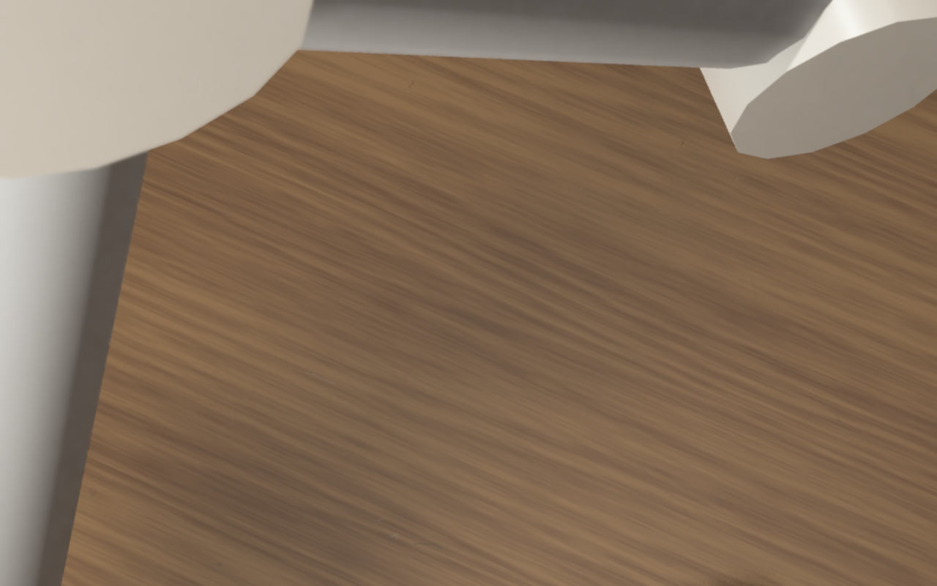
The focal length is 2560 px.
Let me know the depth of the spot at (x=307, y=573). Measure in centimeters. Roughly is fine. Close to 87cm.
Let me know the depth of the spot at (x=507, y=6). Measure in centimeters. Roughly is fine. Close to 40cm.
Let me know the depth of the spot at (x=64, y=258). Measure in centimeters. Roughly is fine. Close to 39cm.
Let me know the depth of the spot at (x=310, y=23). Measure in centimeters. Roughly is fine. Close to 37cm.
